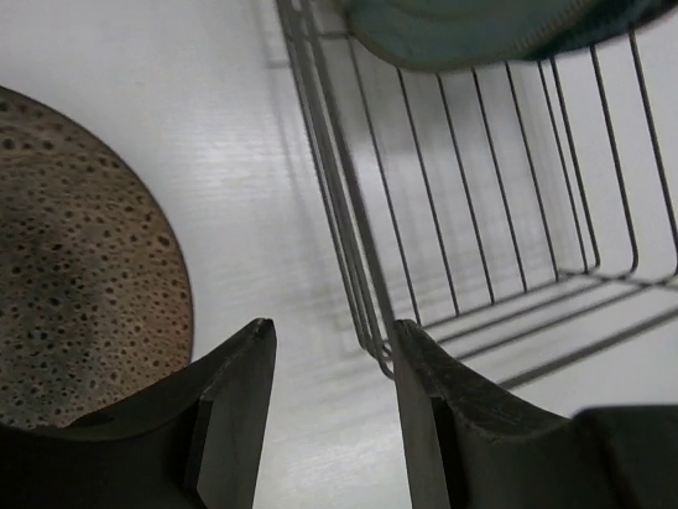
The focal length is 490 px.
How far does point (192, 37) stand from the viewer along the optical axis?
29.3 cm

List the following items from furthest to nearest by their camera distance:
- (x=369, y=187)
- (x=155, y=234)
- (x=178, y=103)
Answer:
(x=369, y=187)
(x=178, y=103)
(x=155, y=234)

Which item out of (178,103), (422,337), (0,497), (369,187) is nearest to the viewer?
(0,497)

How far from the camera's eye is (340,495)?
302 mm

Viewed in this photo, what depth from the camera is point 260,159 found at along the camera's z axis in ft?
0.989

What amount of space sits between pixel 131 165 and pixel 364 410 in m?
0.205

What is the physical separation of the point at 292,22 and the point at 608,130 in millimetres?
282

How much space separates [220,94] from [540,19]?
18.0 centimetres

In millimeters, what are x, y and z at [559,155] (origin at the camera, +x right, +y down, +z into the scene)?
(178, -80, 388)

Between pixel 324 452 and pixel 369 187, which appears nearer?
pixel 324 452

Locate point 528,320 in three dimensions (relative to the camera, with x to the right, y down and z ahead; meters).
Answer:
(0.146, 0.051, 0.366)

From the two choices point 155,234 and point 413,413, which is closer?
point 413,413

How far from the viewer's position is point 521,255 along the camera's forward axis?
366mm

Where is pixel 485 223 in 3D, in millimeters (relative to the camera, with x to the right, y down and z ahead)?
(108, -23, 356)

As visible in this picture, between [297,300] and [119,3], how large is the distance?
0.198 metres

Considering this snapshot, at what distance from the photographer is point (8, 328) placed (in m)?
0.242

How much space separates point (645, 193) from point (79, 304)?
0.450 metres

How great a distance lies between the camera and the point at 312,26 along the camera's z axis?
0.320 m

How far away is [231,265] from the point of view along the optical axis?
0.290 meters

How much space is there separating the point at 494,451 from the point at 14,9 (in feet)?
1.050

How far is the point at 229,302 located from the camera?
0.941 feet

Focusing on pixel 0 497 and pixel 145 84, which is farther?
pixel 145 84

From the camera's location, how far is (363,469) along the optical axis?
1.013ft
